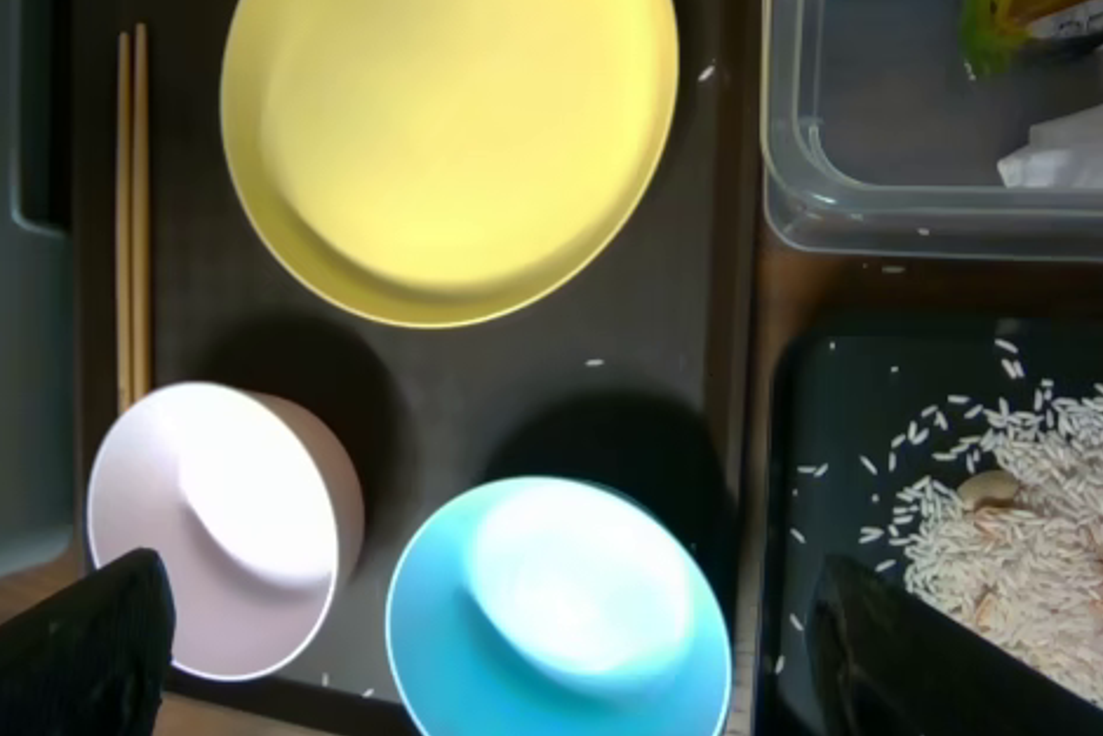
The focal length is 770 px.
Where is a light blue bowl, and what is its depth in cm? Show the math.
Position in the image: (556, 614)
Edge pixels: (386, 621), (725, 621)
Size in pixels = 725 - 386 = 339 px
Physical size ≈ 11.8 cm
Distance = focal length · physical size / size in pixels = 770 · 11.8 / 339 = 26.8 cm
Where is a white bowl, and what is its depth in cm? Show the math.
Position in the image: (224, 520)
Edge pixels: (135, 402), (318, 629)
Size in pixels = √((318 - 135)² + (629 - 402)²) = 292 px
Physical size ≈ 11.9 cm
Distance = focal length · physical size / size in pixels = 770 · 11.9 / 292 = 31.4 cm
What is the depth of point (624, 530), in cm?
28.2
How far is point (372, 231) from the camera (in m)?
0.319
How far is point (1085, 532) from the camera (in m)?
0.243
